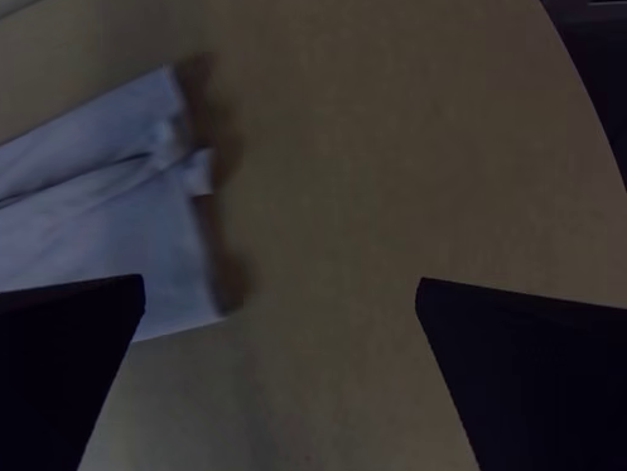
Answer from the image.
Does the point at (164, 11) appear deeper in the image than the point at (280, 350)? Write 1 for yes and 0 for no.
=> 1
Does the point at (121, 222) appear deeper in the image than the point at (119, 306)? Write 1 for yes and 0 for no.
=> 1
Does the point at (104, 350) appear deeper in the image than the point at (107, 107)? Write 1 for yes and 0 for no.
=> 0
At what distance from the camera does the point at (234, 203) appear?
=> Around 0.303 m.
